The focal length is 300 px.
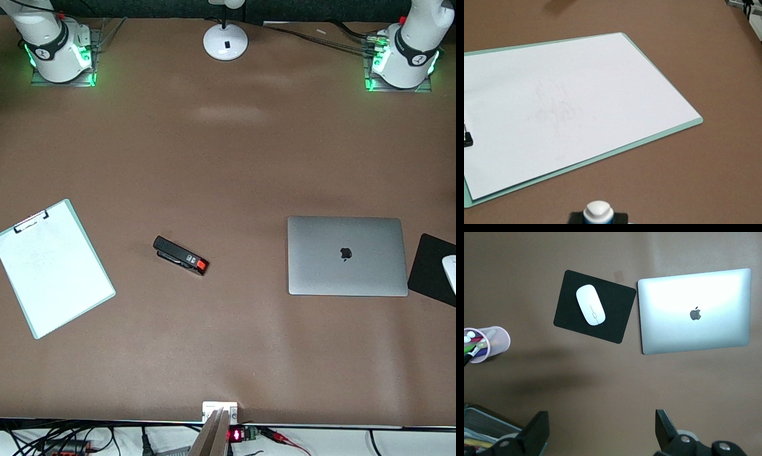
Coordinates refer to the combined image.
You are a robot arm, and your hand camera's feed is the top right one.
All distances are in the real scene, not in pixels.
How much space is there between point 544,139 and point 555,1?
0.327 metres

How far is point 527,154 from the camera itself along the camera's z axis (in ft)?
1.032

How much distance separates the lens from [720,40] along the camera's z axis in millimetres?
592

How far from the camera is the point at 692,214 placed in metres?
0.308

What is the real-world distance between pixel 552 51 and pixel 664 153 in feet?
0.731

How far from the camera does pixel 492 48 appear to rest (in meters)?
0.430

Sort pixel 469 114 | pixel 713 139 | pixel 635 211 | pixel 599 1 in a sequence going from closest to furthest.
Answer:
pixel 635 211 → pixel 469 114 → pixel 713 139 → pixel 599 1

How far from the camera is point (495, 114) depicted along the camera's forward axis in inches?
13.52

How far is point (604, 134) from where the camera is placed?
14.07 inches

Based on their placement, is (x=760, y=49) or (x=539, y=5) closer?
(x=539, y=5)

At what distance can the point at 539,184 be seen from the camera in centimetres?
29.8

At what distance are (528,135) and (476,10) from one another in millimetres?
271

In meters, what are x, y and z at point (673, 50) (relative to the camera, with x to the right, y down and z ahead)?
(0.105, -0.106, 0.526)

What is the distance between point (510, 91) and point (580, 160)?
0.128m

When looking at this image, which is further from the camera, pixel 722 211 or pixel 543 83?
pixel 543 83

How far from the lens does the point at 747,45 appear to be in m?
0.602

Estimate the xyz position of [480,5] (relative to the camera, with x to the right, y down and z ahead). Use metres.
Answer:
(-0.215, -0.174, 0.501)
